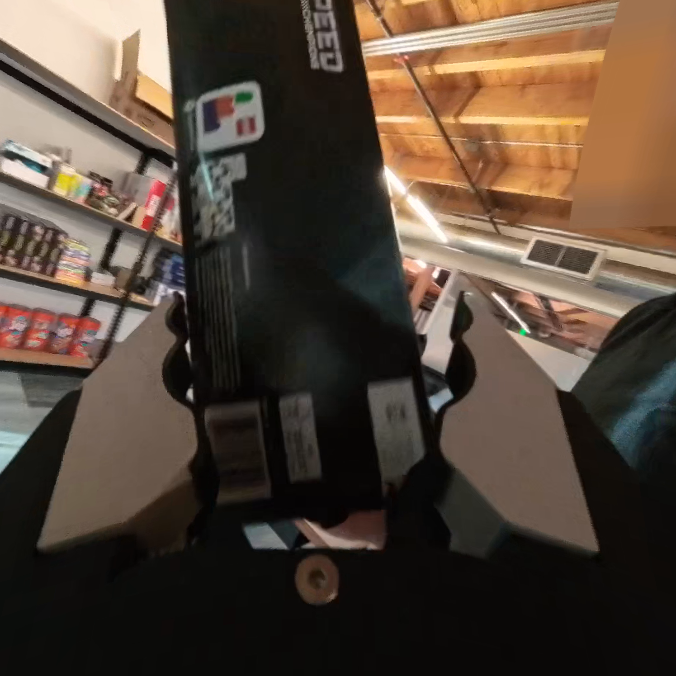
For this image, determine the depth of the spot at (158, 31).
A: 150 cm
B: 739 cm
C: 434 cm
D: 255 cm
D
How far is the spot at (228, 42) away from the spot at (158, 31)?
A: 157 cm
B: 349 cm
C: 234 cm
B
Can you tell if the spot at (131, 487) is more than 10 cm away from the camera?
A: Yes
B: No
B
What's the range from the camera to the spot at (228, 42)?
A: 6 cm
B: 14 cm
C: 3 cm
B
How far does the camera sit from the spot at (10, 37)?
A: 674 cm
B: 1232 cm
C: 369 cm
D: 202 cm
D
